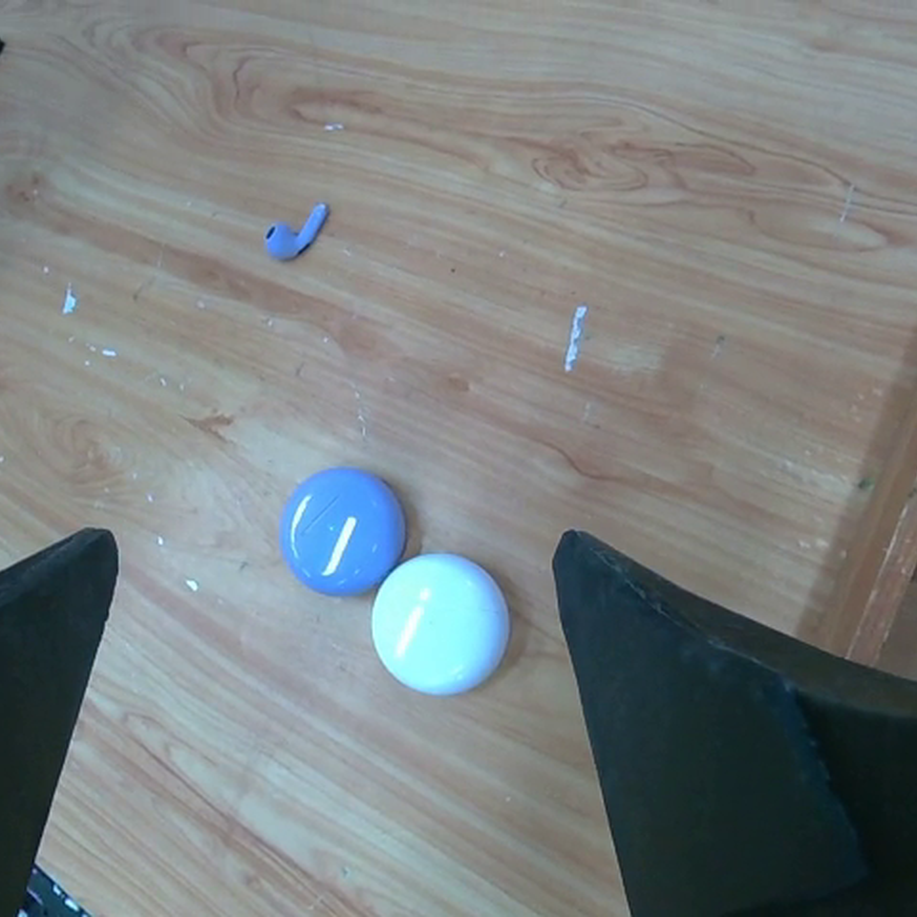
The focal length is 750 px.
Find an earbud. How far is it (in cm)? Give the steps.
Position in the image: (283, 243)
Edges: (265, 249), (324, 222)
Span in pixels = sqrt((324 - 265)**2 + (249 - 222)**2) = 65 px
Real span ~ 2.9 cm
Depth = focal length * real span / span in pixels = 750 * 2.9 / 65 = 33.5 cm
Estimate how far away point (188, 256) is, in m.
0.36
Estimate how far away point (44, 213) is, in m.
0.40
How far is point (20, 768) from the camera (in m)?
0.11
